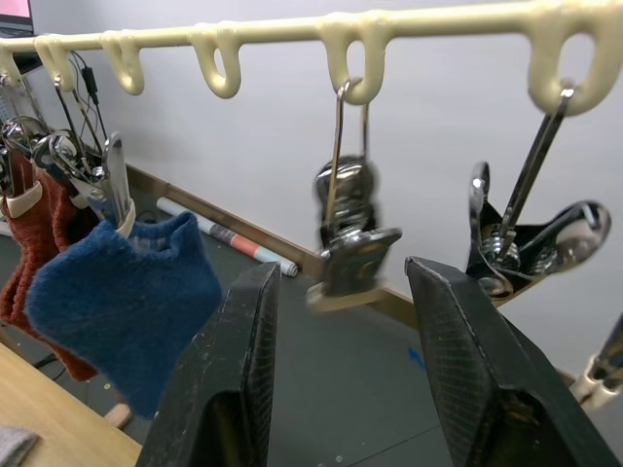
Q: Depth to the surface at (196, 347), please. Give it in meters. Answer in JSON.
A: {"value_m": 0.068}
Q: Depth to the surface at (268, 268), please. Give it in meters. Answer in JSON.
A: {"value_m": 0.092}
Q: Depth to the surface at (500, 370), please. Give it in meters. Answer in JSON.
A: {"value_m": 0.061}
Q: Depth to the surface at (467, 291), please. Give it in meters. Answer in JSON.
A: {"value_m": 0.077}
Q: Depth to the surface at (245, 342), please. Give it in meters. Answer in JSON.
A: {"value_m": 0.066}
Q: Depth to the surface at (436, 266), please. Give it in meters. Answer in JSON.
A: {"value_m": 0.093}
